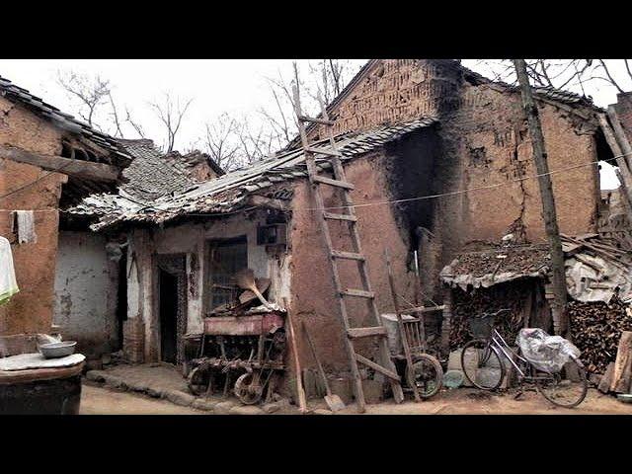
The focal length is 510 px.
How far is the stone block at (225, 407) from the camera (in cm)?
752.5
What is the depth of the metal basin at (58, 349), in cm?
535.2
